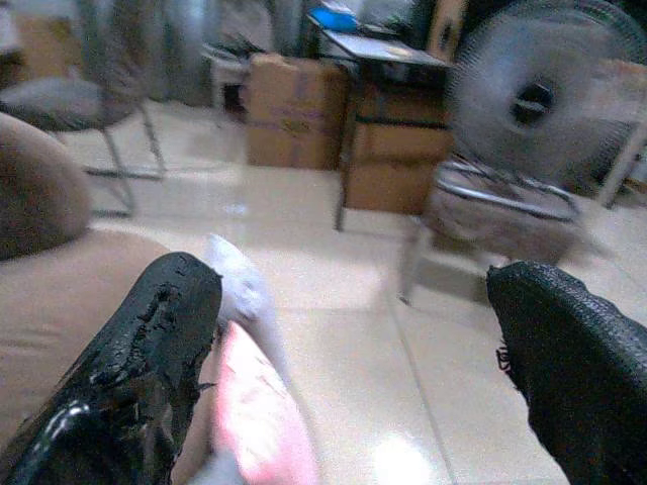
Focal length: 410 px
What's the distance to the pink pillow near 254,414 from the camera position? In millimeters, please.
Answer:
599
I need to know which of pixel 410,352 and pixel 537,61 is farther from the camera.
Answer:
pixel 410,352
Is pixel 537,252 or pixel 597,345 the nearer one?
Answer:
pixel 597,345
